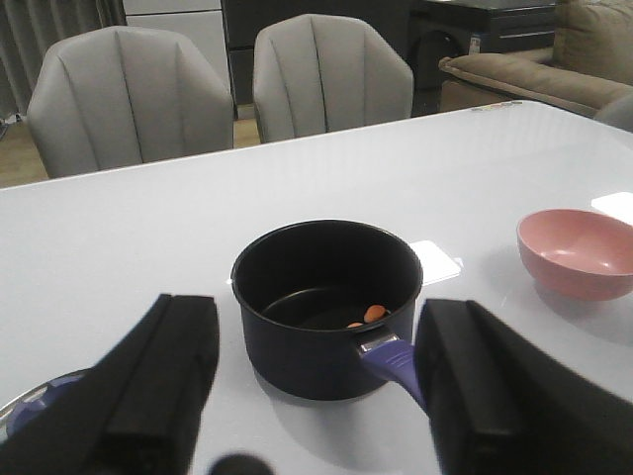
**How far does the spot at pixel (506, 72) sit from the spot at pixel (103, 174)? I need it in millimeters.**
1296 millimeters

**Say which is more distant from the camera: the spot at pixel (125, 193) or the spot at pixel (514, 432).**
The spot at pixel (125, 193)

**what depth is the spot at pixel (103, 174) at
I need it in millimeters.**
844 millimeters

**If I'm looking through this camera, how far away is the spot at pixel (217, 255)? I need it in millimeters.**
612 millimeters

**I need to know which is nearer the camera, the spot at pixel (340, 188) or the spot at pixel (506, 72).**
The spot at pixel (340, 188)

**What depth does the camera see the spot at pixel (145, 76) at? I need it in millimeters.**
1183 millimeters

